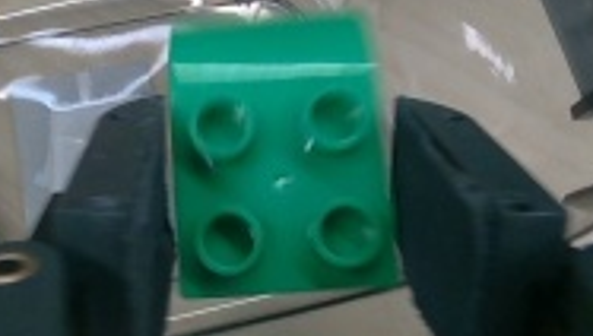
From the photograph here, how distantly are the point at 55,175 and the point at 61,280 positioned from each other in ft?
0.577

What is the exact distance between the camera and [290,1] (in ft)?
0.871

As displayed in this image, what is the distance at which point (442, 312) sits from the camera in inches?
3.42

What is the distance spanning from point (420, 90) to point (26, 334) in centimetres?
21.8

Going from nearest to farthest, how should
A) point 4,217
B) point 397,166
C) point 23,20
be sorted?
point 397,166, point 4,217, point 23,20

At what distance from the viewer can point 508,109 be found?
0.264 meters

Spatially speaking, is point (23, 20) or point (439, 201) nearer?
point (439, 201)

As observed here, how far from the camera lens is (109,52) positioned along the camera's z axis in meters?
0.252

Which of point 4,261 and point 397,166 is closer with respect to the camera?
point 4,261

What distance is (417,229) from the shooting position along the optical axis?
0.093m

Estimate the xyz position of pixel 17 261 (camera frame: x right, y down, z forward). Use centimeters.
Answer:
(-2.9, 1.0, 7.1)

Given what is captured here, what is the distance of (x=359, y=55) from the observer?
10.3 centimetres

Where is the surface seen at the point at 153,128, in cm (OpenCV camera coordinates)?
(-2.0, -0.6, 9.5)

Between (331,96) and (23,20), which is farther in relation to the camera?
(23,20)

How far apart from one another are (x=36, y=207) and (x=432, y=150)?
17.7 cm

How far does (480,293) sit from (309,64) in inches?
1.59

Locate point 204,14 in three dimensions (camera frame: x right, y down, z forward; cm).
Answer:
(-3.6, -6.0, 26.0)

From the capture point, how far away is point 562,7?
14.3 centimetres

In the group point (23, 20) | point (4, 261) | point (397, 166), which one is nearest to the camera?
point (4, 261)

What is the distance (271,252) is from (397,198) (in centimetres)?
1.9

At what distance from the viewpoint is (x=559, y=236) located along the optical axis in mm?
77

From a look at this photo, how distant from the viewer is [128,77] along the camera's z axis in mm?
250

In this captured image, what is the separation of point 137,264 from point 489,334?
0.040 meters
